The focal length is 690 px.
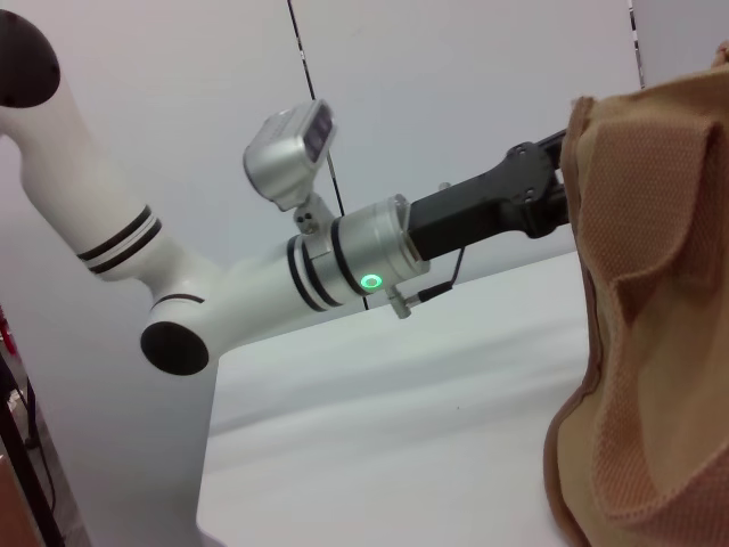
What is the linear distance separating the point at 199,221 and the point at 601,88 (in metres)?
0.526

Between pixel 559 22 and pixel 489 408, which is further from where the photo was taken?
pixel 559 22

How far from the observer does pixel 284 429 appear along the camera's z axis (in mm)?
596

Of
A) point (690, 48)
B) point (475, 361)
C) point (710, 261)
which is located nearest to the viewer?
point (710, 261)

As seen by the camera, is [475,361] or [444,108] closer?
[475,361]

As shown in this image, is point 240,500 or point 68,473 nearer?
point 240,500

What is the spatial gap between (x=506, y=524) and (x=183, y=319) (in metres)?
0.299

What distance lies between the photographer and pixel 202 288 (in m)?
0.572

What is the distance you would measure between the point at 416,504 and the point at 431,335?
0.296m

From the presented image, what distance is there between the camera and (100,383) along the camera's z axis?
855 mm

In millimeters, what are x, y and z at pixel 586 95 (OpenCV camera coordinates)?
(267, -225, 868)

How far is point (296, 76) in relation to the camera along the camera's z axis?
0.826 meters

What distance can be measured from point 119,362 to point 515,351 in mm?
496

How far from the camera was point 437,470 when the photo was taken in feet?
1.549

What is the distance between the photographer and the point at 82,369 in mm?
849

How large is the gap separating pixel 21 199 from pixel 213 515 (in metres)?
0.496

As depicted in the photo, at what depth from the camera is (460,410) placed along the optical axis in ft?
1.785

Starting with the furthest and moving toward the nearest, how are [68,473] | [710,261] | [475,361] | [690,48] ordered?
[68,473] > [690,48] > [475,361] > [710,261]

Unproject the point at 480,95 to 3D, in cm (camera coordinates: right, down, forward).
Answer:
(13.3, -22.2, 85.4)

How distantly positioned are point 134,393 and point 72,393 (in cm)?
7.4

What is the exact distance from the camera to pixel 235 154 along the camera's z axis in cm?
83.4

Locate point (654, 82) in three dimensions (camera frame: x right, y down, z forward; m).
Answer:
(0.347, -0.237, 0.857)

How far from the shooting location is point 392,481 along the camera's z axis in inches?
18.60
